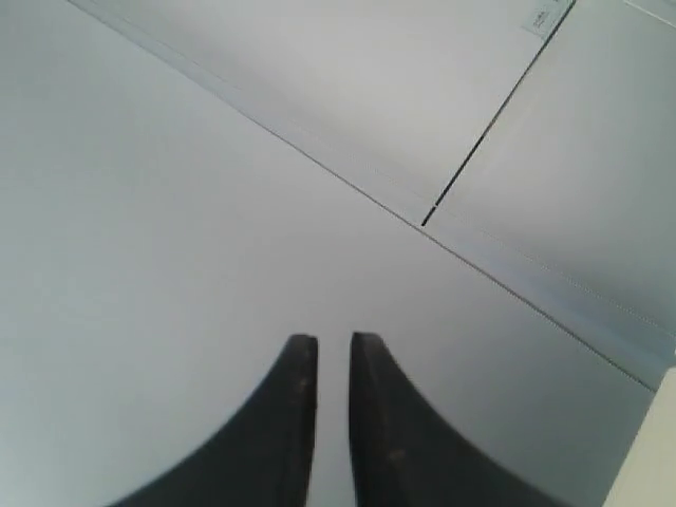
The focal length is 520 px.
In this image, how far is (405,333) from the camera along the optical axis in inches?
40.01

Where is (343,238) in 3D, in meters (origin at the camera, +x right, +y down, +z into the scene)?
(0.015, 0.015, 1.086)

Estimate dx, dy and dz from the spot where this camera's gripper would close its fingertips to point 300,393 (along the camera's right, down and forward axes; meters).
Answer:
(-0.006, -0.004, -0.032)

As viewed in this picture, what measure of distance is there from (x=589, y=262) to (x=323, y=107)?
63.4 cm

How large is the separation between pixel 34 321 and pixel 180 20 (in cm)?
74.7

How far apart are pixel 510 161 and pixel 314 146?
1.367ft

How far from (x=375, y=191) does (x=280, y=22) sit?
0.445 m

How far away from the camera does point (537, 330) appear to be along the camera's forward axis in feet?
3.358

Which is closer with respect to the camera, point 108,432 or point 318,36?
point 108,432

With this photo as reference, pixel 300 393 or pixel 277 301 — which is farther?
pixel 277 301

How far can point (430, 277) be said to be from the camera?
1058 millimetres

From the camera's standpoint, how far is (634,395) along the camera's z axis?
3.236 ft

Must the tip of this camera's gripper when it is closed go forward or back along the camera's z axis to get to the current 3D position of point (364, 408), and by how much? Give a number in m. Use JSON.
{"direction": "back", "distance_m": 0.029}

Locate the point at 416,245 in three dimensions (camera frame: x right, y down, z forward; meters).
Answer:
(0.167, 0.030, 1.081)

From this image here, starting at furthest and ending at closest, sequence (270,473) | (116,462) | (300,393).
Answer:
(116,462) → (300,393) → (270,473)

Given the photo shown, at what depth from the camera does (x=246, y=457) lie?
6.9 centimetres

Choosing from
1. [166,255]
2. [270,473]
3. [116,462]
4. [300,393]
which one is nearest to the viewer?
[270,473]

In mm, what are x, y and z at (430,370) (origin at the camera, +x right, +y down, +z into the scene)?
(178, 264, 992)

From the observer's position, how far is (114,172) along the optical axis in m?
1.132

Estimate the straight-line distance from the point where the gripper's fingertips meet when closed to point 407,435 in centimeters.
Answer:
4.5

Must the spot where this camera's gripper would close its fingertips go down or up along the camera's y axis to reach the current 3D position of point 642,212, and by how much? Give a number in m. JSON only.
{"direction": "up", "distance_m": 0.065}

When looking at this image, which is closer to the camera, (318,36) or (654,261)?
(654,261)

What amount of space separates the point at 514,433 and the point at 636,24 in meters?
0.794

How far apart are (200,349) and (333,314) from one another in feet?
0.868

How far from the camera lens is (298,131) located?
117.3 centimetres

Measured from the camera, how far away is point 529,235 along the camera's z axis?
1029 mm

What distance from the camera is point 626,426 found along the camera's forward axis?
0.965m
